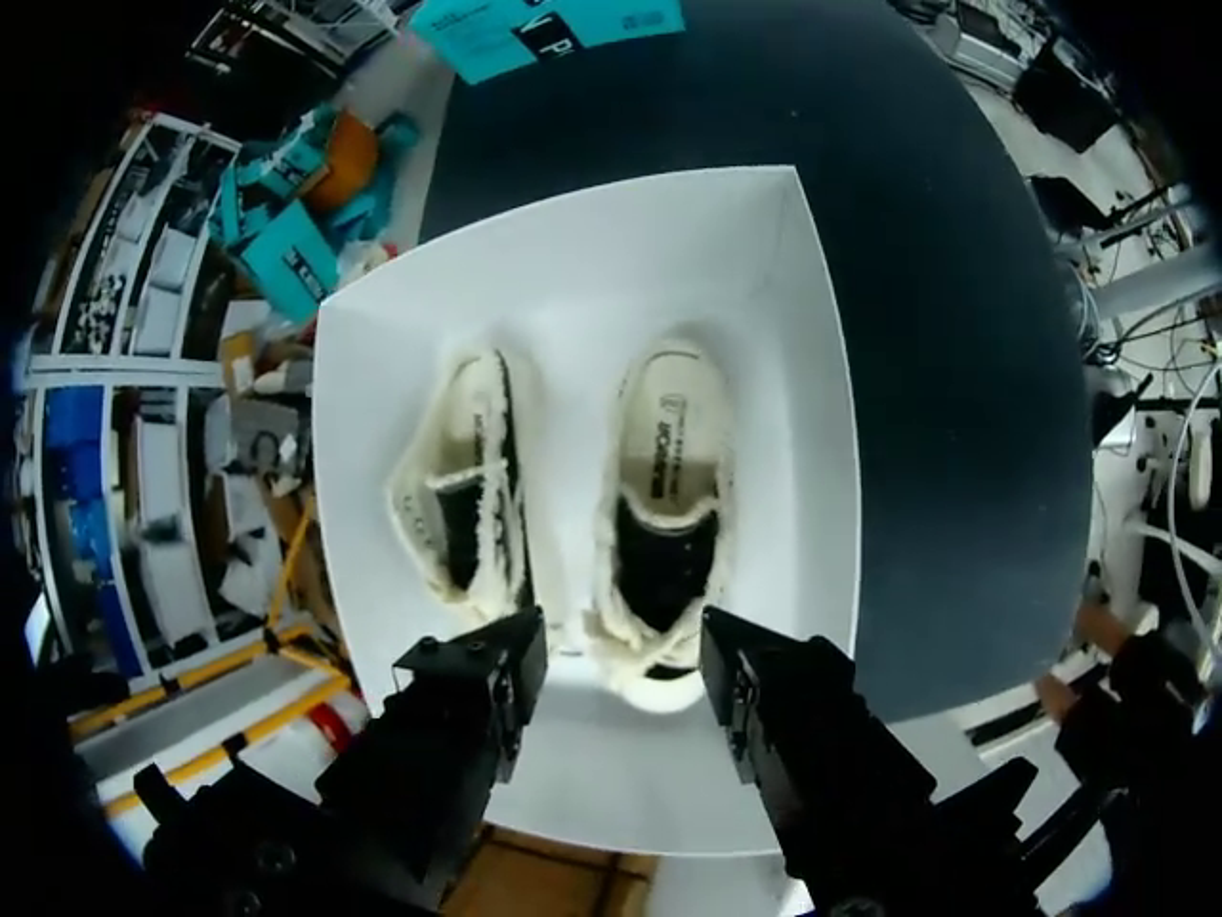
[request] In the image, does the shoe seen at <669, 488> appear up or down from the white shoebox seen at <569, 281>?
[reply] down
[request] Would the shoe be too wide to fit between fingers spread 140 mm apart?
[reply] No
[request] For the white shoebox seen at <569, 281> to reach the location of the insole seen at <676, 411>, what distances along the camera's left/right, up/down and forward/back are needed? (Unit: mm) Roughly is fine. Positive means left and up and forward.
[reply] (-72, -91, 5)
